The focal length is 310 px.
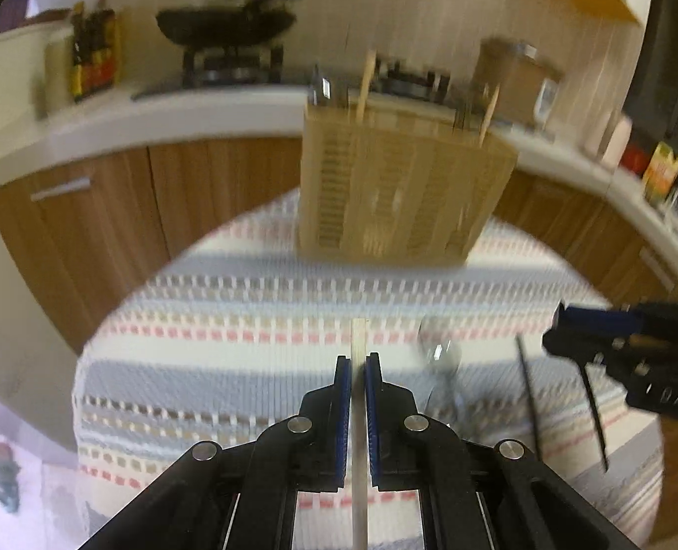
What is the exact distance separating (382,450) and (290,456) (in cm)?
2.4

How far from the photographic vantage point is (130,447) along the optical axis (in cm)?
15.1

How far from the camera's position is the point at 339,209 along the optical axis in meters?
0.257

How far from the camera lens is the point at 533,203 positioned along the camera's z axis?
60.2cm

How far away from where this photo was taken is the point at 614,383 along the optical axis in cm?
22.2

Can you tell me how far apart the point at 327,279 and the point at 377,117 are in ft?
0.528

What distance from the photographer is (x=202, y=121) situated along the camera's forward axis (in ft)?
1.102

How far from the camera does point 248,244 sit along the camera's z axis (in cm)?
30.5

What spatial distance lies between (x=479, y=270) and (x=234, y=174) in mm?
360

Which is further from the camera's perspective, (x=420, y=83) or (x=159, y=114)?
(x=420, y=83)

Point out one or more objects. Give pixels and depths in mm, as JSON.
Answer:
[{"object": "pale wooden chopstick", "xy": [358, 458], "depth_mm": 114}, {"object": "beige slotted utensil holder", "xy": [399, 195], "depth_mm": 246}, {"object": "white counter", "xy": [161, 110], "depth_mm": 306}]

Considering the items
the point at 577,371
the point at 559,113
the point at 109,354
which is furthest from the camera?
the point at 559,113

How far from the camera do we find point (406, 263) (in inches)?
11.98

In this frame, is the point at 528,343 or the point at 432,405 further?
the point at 528,343

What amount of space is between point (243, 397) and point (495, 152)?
0.271 m

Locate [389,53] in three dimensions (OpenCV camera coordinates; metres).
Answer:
(0.150, -0.728, 0.797)

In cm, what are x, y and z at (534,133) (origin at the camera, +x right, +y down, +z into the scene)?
(51.8, -39.3, 63.8)

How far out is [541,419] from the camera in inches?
7.71
